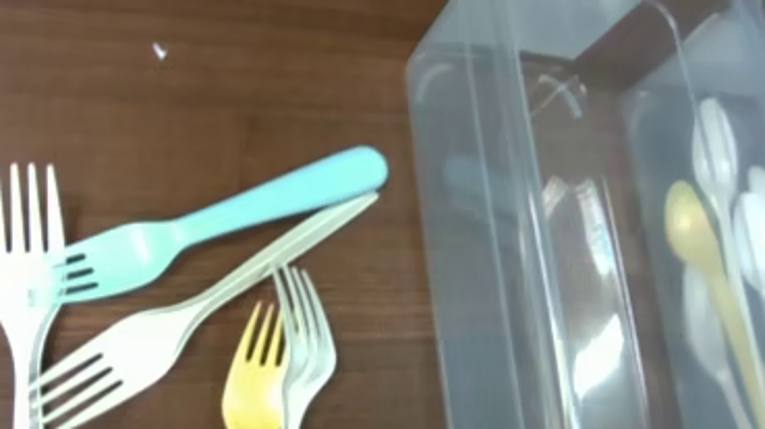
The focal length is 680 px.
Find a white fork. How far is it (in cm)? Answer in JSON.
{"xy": [23, 293], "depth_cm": 24.8}
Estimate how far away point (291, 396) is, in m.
0.27
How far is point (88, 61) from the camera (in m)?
0.28
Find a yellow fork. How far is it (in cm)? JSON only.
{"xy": [253, 394], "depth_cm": 26.7}
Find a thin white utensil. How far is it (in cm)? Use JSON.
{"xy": [119, 363], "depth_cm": 25.3}
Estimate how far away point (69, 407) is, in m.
0.23
